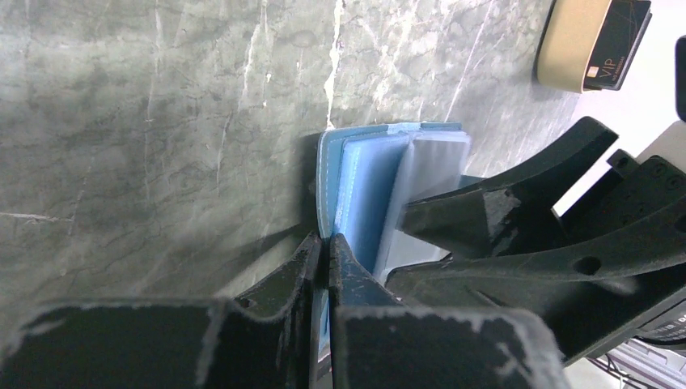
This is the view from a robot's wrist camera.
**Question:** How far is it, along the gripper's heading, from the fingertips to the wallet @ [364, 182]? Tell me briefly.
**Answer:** Still 0.025m.

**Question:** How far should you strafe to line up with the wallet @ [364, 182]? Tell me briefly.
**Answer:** Close to 0.016m right.

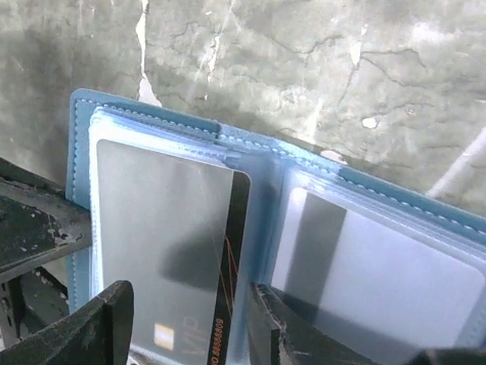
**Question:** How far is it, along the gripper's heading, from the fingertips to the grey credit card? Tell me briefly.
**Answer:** Still 0.015m.

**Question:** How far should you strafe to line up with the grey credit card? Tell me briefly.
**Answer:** Close to 0.009m left.

